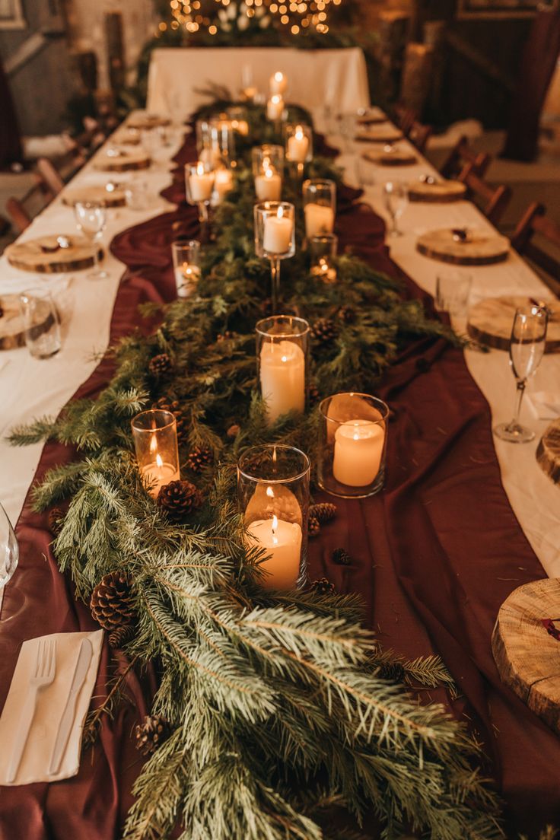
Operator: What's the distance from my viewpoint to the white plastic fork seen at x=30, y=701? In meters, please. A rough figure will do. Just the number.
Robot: 1.3
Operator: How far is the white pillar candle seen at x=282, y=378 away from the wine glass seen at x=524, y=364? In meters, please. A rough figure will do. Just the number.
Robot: 0.4
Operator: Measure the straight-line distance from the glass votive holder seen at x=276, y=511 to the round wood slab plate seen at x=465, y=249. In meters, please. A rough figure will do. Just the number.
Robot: 1.5
